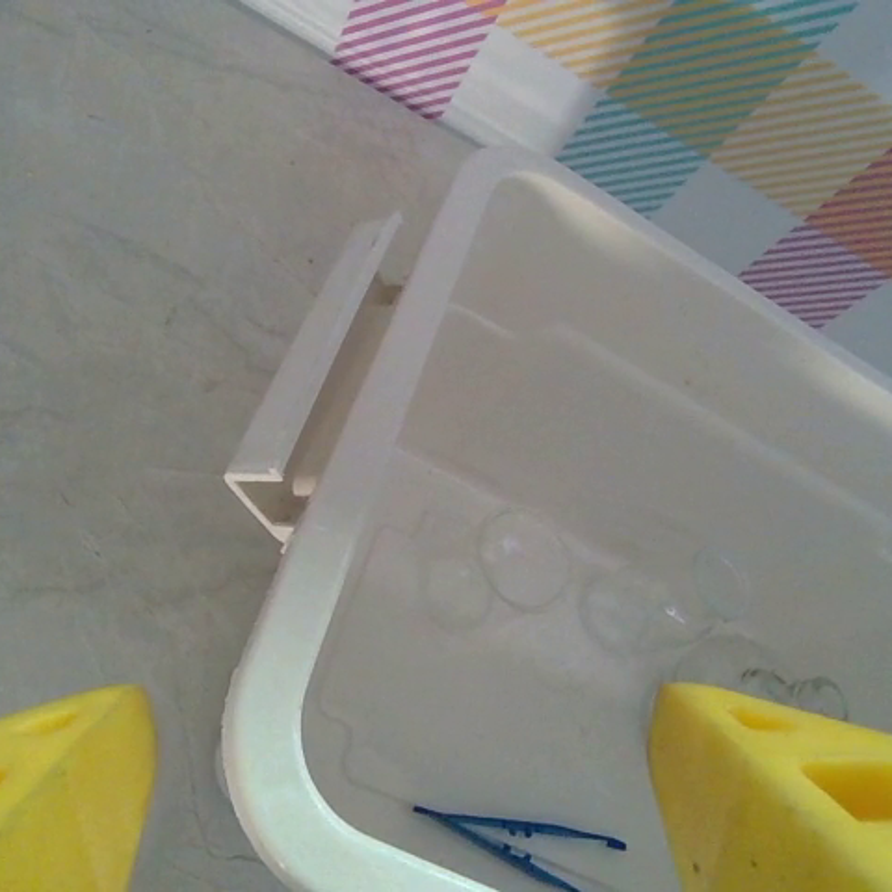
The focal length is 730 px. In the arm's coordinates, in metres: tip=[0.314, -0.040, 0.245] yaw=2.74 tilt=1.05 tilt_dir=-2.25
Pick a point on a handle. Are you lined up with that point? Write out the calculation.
Handle: at (313, 400)
Going straight down, the gripper lands at: (276, 773)
Error right in the picture ≈ 0.001 m
Error up in the picture ≈ 0.082 m
Picture right, in the arm's axes = (cos(yaw), sin(yaw)) = (cos(2.74), sin(2.74)) = (-0.920, 0.391)
Picture up, in the arm's axes = (-sin(yaw), cos(yaw)) = (-0.391, -0.920)
Move = error right * picture right + error up * picture up = 0.001 * (-0.920, 0.391) + 0.082 * (-0.391, -0.920) = (-0.033, -0.075) m
New position = tip + move = (0.314, -0.040) + (-0.033, -0.075) = (0.281, -0.115) m
Length of the move = sqrt((-0.033)^2 + (-0.075)^2) = 0.082 m
Lined up (within 0.02 m)? 0.082 >= 0.02, so no
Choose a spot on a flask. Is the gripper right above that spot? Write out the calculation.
Flask: at (521, 556)
Going straight down, the gripper lands at: (276, 773)
Error right in the picture ≈ 0.171 m
Error up in the picture ≈ 0.131 m
Picture right, in the arm's axes = (cos(yaw), sin(yaw)) = (cos(2.74), sin(2.74)) = (-0.920, 0.391)
Picture up, in the arm's axes = (-sin(yaw), cos(yaw)) = (-0.391, -0.920)
Move = error right * picture right + error up * picture up = 0.171 * (-0.920, 0.391) + 0.131 * (-0.391, -0.920) = (-0.209, -0.054) m
New position = tip + move = (0.314, -0.040) + (-0.209, -0.054) = (0.105, -0.094) m
Length of the move = sqrt((-0.209)^2 + (-0.054)^2) = 0.216 m
Lined up (within 0.02 m)? 0.216 >= 0.02, so no
